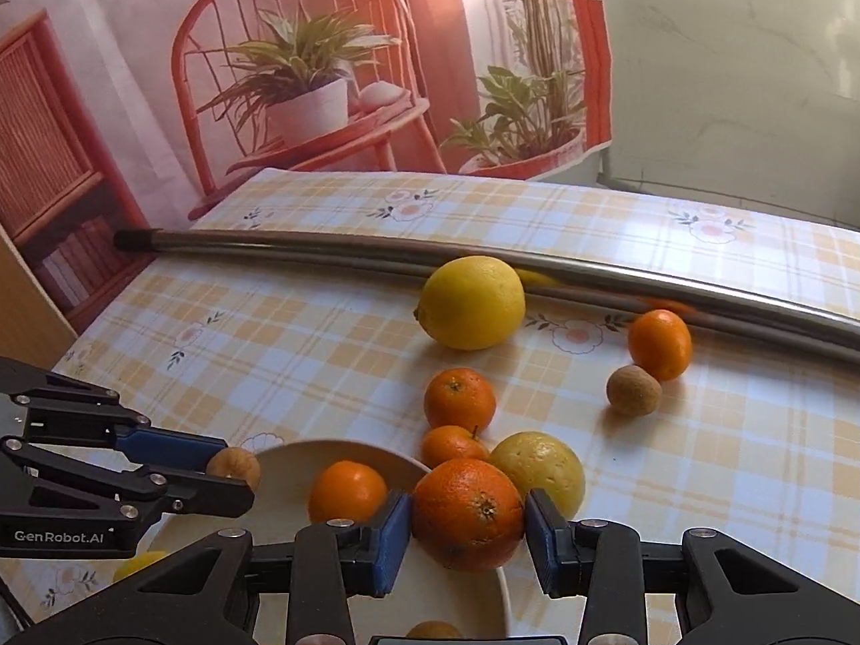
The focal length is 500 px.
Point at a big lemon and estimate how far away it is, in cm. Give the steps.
Location: (470, 305)
Edges: (419, 303), (525, 303)
Size in pixels = 525 − 419 = 106 px
Real size ≈ 6.2 cm
Distance = focal length × real size / size in pixels = 500 × 6.2 / 106 = 29.2 cm
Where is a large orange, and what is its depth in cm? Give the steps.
Location: (466, 506)
Edges: (467, 458), (467, 570)
Size in pixels = 570 − 458 = 112 px
Real size ≈ 3.2 cm
Distance = focal length × real size / size in pixels = 500 × 3.2 / 112 = 14.3 cm
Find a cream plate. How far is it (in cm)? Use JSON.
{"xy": [474, 602], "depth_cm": 19.6}
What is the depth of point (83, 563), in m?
0.250
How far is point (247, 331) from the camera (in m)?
0.370
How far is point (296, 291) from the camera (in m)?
0.393
